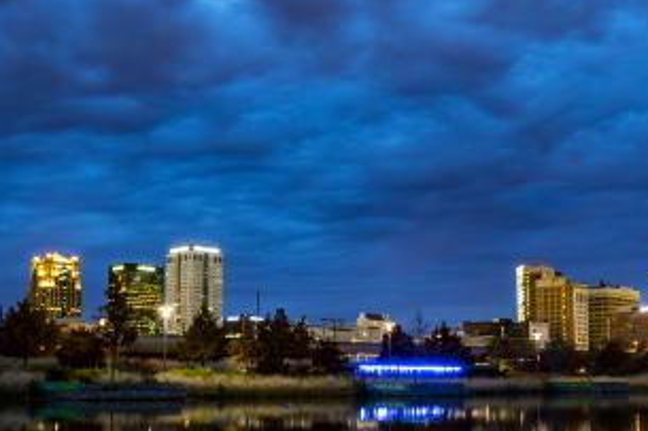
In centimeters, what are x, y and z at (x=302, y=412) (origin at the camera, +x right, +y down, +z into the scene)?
(-144, 1343, 6120)

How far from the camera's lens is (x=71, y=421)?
46.7 metres

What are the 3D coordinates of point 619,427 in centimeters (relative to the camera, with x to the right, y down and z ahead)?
(1460, 1054, 4476)

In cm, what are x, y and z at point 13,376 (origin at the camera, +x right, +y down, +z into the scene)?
(-2319, 1211, 6747)

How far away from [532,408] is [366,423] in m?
24.2

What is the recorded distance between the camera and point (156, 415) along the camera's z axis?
177ft

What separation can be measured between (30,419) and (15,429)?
8.79m

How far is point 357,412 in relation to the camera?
208 feet

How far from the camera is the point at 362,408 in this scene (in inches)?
2796

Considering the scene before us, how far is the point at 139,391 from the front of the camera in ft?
218

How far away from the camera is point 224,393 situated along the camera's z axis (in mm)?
78145

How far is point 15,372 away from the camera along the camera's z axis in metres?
69.8

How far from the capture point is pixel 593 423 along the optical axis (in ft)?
159

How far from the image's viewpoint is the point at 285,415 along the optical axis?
57.7 meters
